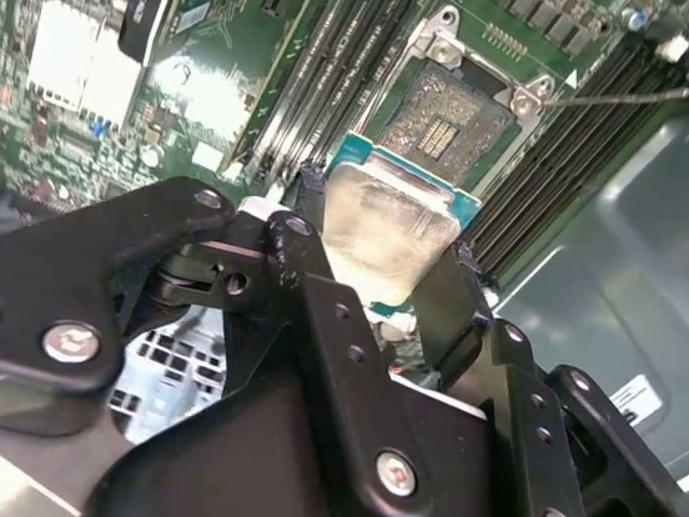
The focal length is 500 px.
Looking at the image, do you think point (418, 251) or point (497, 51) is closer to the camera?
point (418, 251)

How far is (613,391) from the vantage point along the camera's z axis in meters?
0.202

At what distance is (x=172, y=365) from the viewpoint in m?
0.318

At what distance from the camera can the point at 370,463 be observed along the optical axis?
60mm

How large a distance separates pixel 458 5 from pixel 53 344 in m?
0.212

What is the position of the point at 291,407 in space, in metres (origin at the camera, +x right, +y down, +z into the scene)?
(-0.008, 0.022, 0.072)

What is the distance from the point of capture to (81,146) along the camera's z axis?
253 mm

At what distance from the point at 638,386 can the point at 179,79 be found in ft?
0.786

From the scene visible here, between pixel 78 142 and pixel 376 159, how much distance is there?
0.187 m

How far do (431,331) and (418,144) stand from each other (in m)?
0.130

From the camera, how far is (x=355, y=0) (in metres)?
0.211

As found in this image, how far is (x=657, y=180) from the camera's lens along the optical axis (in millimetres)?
234

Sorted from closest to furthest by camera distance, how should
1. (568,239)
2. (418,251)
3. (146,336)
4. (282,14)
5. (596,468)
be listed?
1. (596,468)
2. (418,251)
3. (282,14)
4. (568,239)
5. (146,336)

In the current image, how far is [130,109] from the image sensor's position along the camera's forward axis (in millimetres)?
237

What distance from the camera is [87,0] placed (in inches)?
8.46

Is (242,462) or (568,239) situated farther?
(568,239)

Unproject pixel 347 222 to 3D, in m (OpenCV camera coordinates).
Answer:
(0.001, -0.010, 0.145)

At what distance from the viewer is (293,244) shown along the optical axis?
0.105 m

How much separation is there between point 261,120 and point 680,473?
0.212 m

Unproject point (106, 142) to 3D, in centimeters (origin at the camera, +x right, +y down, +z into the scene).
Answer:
(-12.1, -5.9, 25.2)

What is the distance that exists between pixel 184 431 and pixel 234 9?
204mm

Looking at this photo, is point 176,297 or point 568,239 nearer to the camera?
point 176,297

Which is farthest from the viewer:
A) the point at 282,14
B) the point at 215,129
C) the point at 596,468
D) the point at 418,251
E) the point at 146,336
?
the point at 146,336
